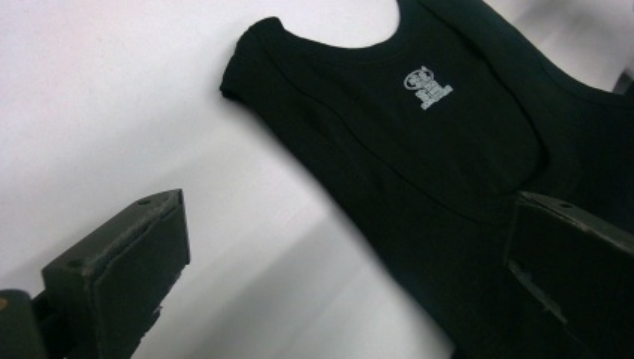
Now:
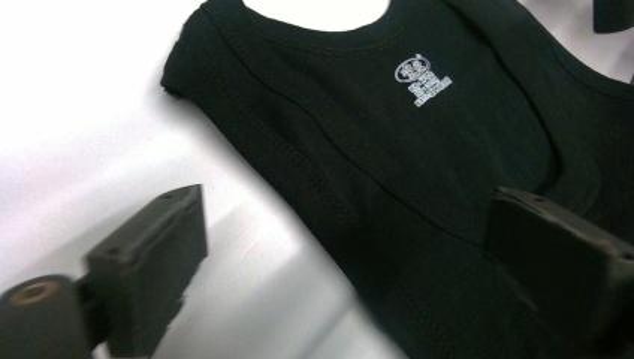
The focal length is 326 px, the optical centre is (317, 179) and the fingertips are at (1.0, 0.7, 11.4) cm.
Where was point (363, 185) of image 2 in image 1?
[380, 170]
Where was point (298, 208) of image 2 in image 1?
[329, 185]
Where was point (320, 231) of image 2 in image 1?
[347, 203]
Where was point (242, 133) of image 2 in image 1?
[284, 127]
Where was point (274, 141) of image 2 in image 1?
[309, 133]
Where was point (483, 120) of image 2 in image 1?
[480, 121]
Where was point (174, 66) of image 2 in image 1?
[231, 74]
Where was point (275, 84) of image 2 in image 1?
[308, 89]
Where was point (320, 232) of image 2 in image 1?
[347, 204]
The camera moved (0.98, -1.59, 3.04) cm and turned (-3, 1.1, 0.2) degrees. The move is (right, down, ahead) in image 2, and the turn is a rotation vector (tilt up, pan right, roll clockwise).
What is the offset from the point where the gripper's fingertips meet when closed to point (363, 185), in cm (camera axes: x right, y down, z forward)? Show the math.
Match in image 1: (380, 170)
Lens distortion: small
With the camera's turn undone = (380, 170) rotated by (3, -1.1, -0.2) degrees = (374, 153)
Parallax in y = 153 - 185 = -32 px
Pixels from centre = 153 - 179 = -26 px
Depth = (focal length * move down - pixels from centre * move ahead) / parallax = (326 * (-1.59) - (-26) * 3.04) / (-32) = (-518.34 - (-79.04)) / (-32) = -439.3 / (-32) = 13.7 cm
Right of the camera = (x - centre x) * depth / focal length = (363 - 317) * 13.7 / 326 = 1.9 cm
Down from the camera = (y - centre y) * depth / focal length = (185 - 179) * 13.7 / 326 = 0.3 cm
From the fingertips = (right, down, depth) - fingertips = (1.9, 0.3, 13.7) - (1.0, 0.7, 11.4) = (0.9, -0.4, 2.3) cm
Is that point where the fingertips would close? no
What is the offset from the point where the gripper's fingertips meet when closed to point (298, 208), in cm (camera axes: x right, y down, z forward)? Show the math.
Match in image 1: (329, 185)
Lens distortion: small
With the camera's turn undone = (329, 185) rotated by (3, -1.1, -0.2) degrees = (323, 168)
Parallax in y = 168 - 208 = -40 px
Pixels from centre = 168 - 179 = -11 px
Depth = (focal length * move down - pixels from centre * move ahead) / parallax = (326 * (-1.59) - (-11) * 3.04) / (-40) = (-518.34 - (-33.44)) / (-40) = -484.9 / (-40) = 12.1 cm
Right of the camera = (x - centre x) * depth / focal length = (298 - 317) * 12.1 / 326 = -0.7 cm
Down from the camera = (y - centre y) * depth / focal length = (208 - 179) * 12.1 / 326 = 1.1 cm
From the fingertips = (right, down, depth) - fingertips = (-0.7, 1.1, 12.1) - (1.0, 0.7, 11.4) = (-1.7, 0.4, 0.7) cm
Is that point where the fingertips would close? maybe
